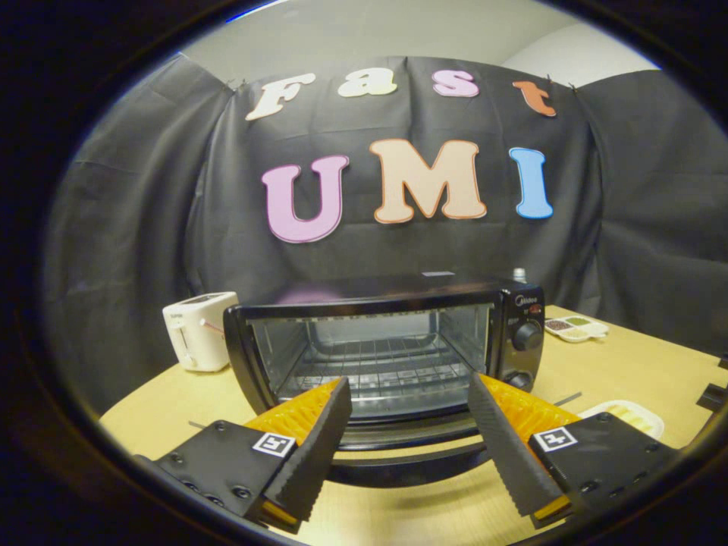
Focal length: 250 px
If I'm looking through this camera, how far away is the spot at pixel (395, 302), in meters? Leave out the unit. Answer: 0.215
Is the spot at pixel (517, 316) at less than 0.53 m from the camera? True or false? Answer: True
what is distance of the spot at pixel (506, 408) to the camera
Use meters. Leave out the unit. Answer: 0.086
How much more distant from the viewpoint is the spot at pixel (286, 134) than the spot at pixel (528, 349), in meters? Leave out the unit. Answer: 0.521
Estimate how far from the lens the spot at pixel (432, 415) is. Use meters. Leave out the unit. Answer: 0.227
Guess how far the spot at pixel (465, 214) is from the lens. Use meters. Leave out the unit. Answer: 0.703
